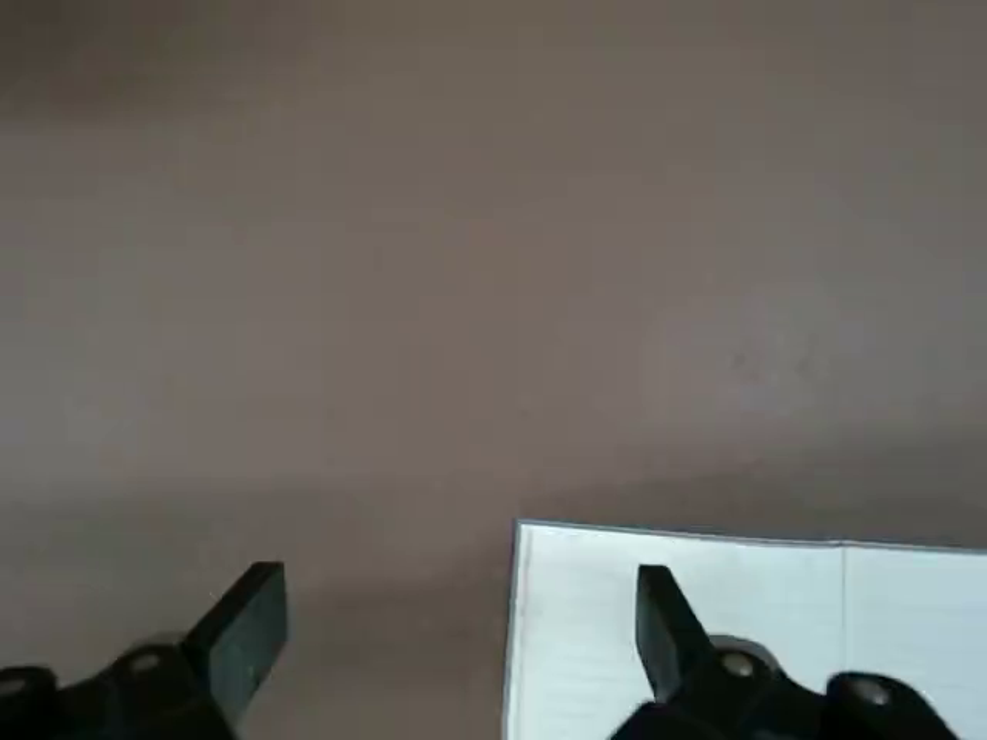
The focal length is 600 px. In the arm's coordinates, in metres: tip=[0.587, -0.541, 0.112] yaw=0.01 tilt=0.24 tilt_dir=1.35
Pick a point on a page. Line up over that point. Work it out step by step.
Page: at (577, 682)
Where the gripper would land: (468, 516)
Error right in the image ≈ 0.047 m
Error up in the image ≈ -0.070 m
Image right, in the arm's axes = (cos(yaw), sin(yaw)) = (cos(0.01), sin(0.01)) = (1.000, 0.010)
Image up, in the arm's axes = (-sin(yaw), cos(yaw)) = (-0.010, 1.000)
Move = error right × image right + error up × image up = 0.047 × (1.000, 0.010) + (-0.070) × (-0.010, 1.000) = (0.048, -0.070) m
New position = tip + move = (0.587, -0.541) + (0.048, -0.070) = (0.635, -0.611) m
Distance to move = √(0.048² + (-0.070)²) = 0.085 m
Lined up before moving (within 0.02 m)? 0.085 ≥ 0.02, so no
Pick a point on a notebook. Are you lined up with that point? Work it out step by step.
Notebook: at (835, 608)
Where the gripper would land: (468, 516)
Error right in the image ≈ 0.161 m
Error up in the image ≈ -0.040 m
Image right, in the arm's axes = (cos(yaw), sin(yaw)) = (cos(0.01), sin(0.01)) = (1.000, 0.010)
Image up, in the arm's axes = (-sin(yaw), cos(yaw)) = (-0.010, 1.000)
Move = error right × image right + error up × image up = 0.161 × (1.000, 0.010) + (-0.040) × (-0.010, 1.000) = (0.161, -0.038) m
New position = tip + move = (0.587, -0.541) + (0.161, -0.038) = (0.748, -0.579) m
Distance to move = √(0.161² + (-0.038)²) = 0.165 m
Lined up (within 0.02 m)? 0.165 ≥ 0.02, so no
